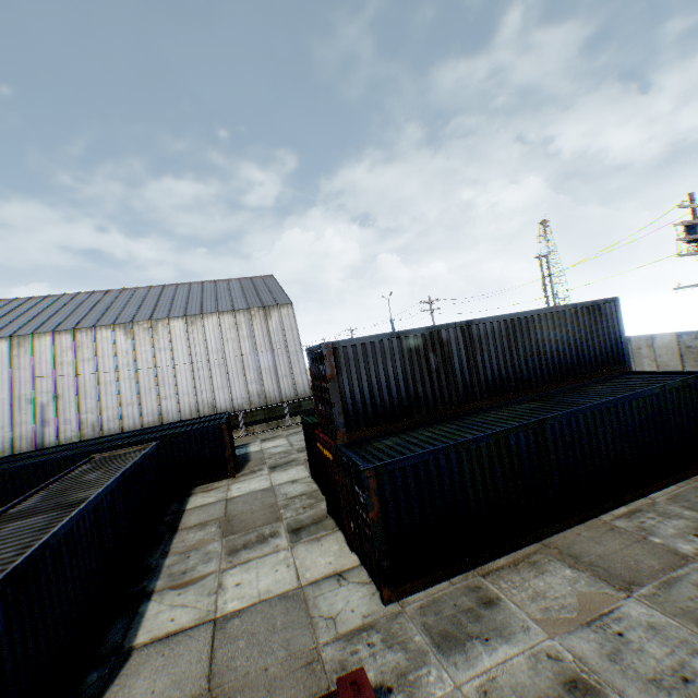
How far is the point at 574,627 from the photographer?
6.33 meters

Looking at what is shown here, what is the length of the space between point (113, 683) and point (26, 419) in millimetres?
28825

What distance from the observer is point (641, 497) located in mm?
10125

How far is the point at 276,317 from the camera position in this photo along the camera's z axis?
34562 millimetres

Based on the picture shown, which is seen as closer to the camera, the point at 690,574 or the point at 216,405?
the point at 690,574

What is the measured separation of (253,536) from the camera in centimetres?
1181

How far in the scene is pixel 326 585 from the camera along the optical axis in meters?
8.66

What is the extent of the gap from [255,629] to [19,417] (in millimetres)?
30518

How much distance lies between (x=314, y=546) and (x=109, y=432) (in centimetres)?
2557

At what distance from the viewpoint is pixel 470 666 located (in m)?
5.92

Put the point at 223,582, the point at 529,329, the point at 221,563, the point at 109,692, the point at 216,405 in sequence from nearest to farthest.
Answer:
the point at 109,692 → the point at 223,582 → the point at 221,563 → the point at 529,329 → the point at 216,405

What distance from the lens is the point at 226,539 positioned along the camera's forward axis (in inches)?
469

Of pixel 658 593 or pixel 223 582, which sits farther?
pixel 223 582

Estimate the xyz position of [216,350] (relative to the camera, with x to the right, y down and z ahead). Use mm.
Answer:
(-12221, 151, 32188)

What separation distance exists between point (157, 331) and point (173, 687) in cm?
2961

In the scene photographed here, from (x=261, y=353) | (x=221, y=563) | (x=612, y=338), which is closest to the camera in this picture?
(x=221, y=563)

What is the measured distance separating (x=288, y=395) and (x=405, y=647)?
27.1m

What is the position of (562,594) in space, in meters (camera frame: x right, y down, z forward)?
(4.35, 5.01, 7.11)

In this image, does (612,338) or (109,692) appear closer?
(109,692)

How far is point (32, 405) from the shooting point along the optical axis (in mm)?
27453

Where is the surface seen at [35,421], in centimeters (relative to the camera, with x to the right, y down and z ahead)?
(-2437, 564, 2712)

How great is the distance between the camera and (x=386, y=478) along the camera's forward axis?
7.86 meters

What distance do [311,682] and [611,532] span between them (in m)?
7.85
